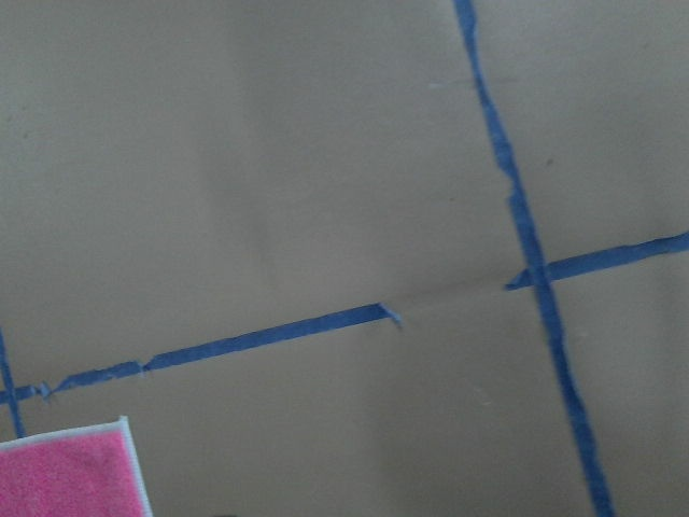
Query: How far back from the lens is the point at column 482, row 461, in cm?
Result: 28.6 cm
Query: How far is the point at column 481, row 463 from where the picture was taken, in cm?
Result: 28.6 cm
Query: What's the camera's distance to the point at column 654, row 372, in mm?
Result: 260 mm
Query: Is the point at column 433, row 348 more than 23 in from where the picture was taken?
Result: no
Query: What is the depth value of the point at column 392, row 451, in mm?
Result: 302 mm
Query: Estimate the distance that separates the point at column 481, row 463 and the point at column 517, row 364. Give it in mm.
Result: 62 mm
